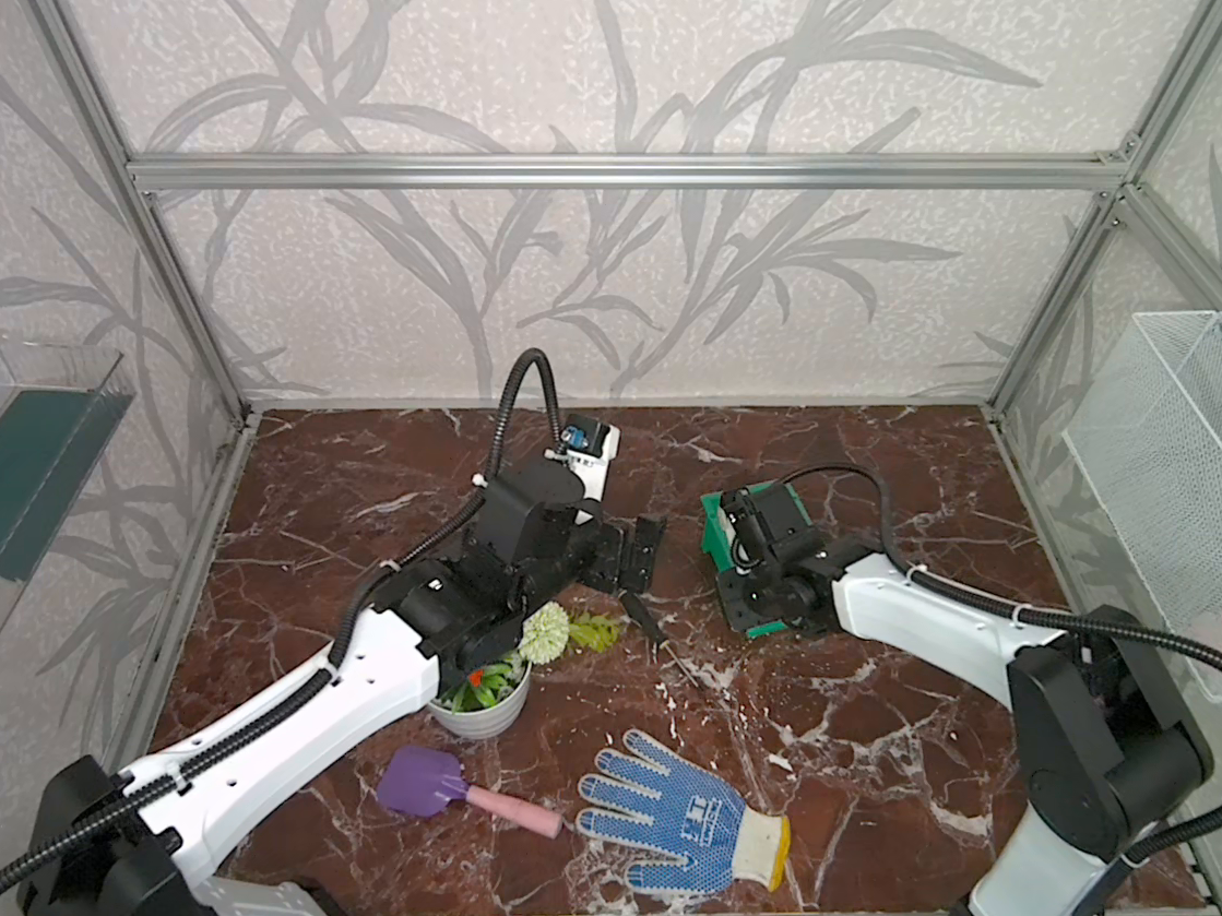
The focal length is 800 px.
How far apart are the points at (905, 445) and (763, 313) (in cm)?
28.8
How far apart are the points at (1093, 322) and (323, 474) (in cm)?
107.5
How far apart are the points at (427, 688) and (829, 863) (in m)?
0.529
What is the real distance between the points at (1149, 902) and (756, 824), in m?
0.390
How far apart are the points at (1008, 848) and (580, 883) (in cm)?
40.7
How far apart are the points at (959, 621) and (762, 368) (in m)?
0.732
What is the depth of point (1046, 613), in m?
0.534
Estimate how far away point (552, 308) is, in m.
1.149
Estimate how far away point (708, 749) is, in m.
0.897
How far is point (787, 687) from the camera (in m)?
0.947
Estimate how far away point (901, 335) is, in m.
1.198
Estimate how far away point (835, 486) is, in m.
1.144
